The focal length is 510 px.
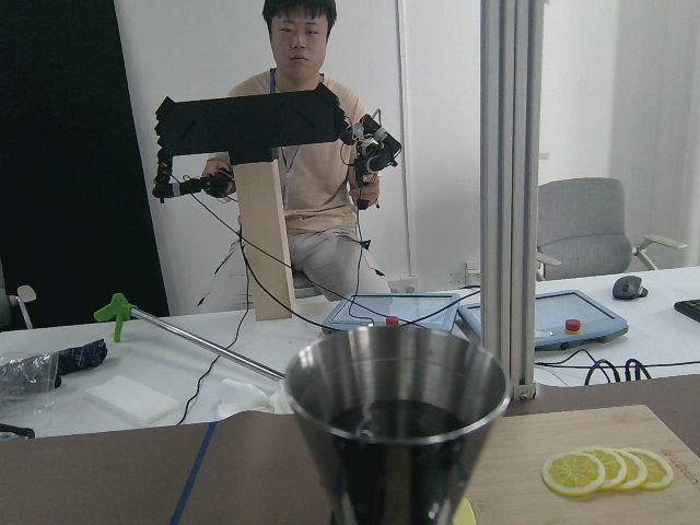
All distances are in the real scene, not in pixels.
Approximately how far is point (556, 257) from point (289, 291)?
4.441ft

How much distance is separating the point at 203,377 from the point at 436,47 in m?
1.960

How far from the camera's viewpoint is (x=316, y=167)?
1.700 metres

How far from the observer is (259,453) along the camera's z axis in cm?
61.9

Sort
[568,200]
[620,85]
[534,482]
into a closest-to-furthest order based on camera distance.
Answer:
[534,482]
[568,200]
[620,85]

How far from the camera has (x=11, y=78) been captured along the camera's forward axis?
2.191 m

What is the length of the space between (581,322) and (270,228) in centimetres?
72.7

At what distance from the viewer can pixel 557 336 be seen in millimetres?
999

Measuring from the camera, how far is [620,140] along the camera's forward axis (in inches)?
100.61

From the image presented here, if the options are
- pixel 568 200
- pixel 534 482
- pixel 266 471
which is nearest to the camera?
pixel 534 482

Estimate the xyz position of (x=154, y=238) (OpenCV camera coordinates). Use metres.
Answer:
(-0.962, -0.130, 2.502)

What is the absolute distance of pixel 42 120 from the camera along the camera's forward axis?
224.7 centimetres

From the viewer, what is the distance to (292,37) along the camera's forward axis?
159.0 cm

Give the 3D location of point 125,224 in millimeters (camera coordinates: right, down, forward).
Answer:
(-1065, -192, 2404)

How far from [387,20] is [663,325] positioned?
185.3 centimetres

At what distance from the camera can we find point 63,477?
1.994 ft

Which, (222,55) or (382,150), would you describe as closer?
(382,150)

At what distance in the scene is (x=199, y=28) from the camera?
2279mm

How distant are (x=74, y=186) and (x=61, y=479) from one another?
2.052m

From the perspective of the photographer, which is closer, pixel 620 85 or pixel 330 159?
pixel 330 159

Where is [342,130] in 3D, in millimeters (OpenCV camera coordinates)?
(-18, -316, 1194)

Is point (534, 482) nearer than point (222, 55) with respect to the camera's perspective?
Yes

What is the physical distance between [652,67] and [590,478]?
2604mm
